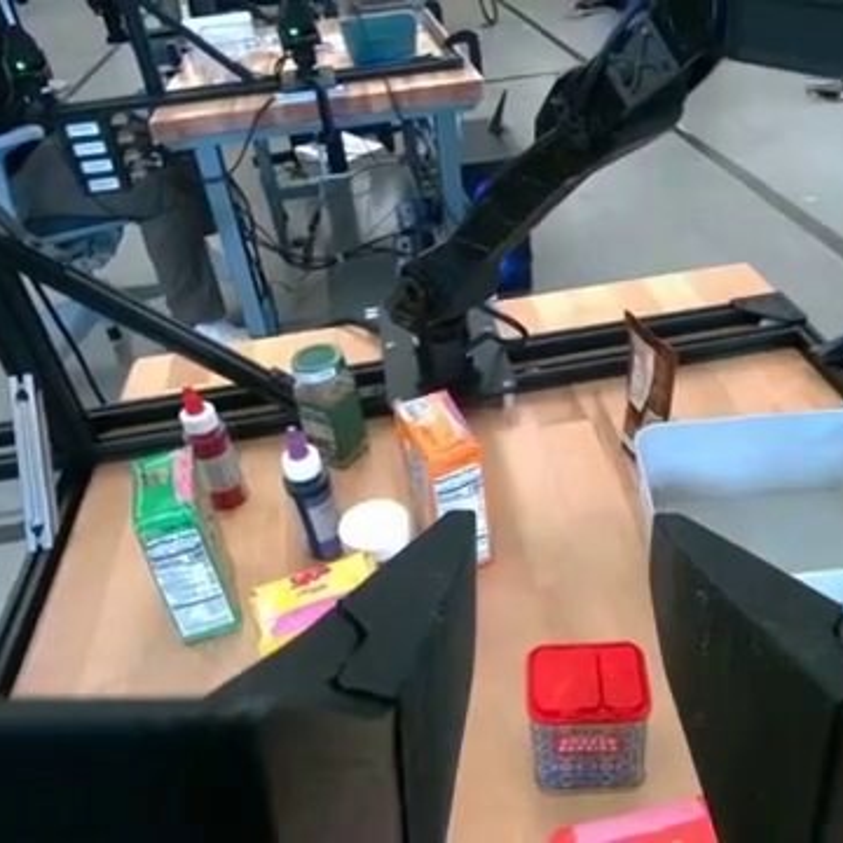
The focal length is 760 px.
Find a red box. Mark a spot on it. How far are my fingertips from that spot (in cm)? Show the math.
Where the fingertips would meet: pixel (574, 546), depth ≈ 10.9 cm
Red box: pixel (588, 677), depth ≈ 41.4 cm
Forward = object depth - fingertip depth = 41.4 - 10.9 = 30.5 cm
Right of the fingertips ≈ 3.8 cm
Down from the fingertips ≈ 12.4 cm
Distance = √(forward² + right² + down²) = √(30.5² + 3.8² + 12.4²) = 33.1 cm
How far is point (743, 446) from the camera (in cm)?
59.7
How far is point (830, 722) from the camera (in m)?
0.060
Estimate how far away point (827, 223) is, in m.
2.971
